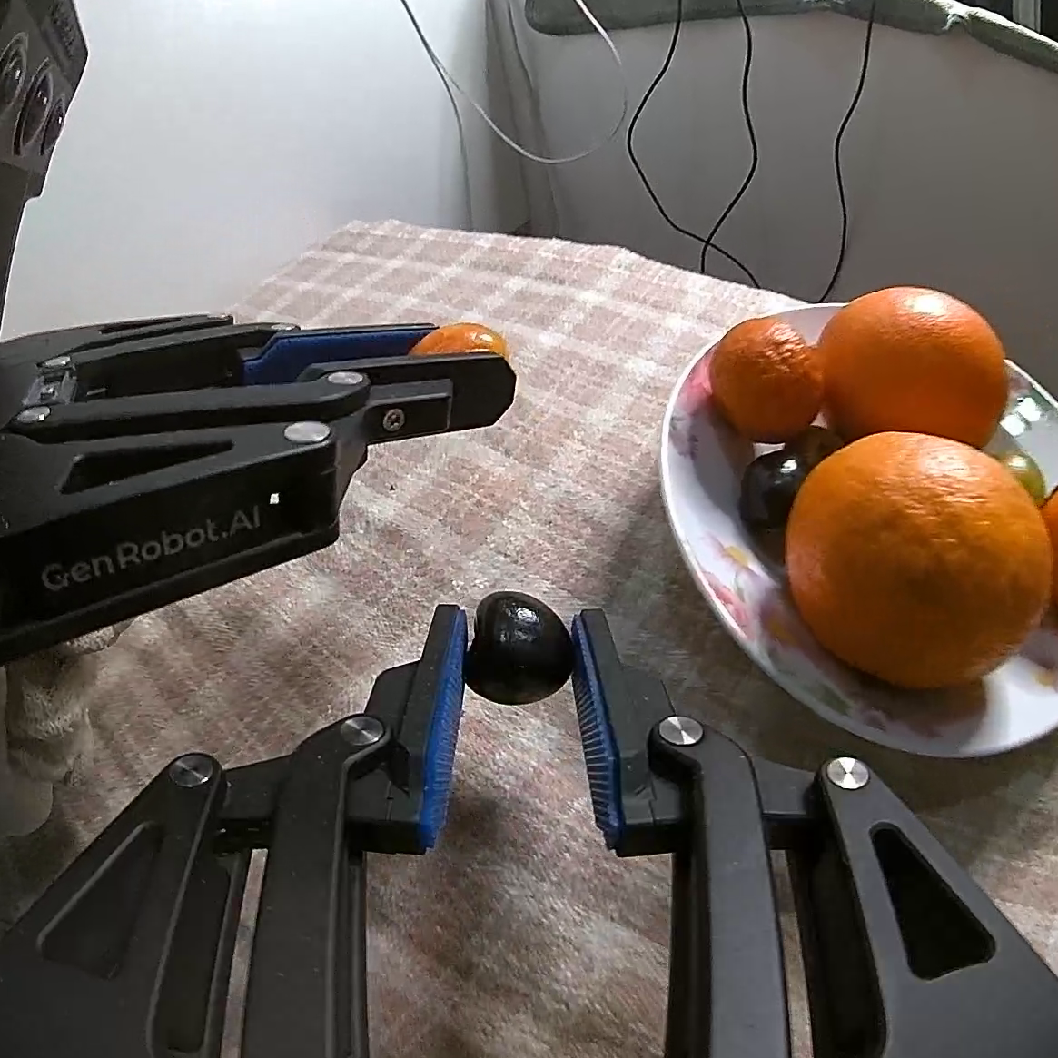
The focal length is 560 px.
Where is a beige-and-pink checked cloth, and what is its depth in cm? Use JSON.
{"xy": [516, 948], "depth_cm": 10.2}
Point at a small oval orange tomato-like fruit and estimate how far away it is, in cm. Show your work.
Location: (455, 337)
Opposite edges: (422, 337), (505, 340)
Apparent span = sqrt((505 - 422)^2 + (340 - 337)^2) = 83 px
Physical span ≈ 2.2 cm
Depth = focal length * physical span / apparent span = 560 * 2.2 / 83 = 14.8 cm
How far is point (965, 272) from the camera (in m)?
0.370
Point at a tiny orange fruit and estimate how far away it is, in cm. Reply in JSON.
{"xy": [763, 366], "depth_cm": 14.7}
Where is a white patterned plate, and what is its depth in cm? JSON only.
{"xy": [692, 477], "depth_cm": 15.7}
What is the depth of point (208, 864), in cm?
5.1
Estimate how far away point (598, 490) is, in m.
0.198
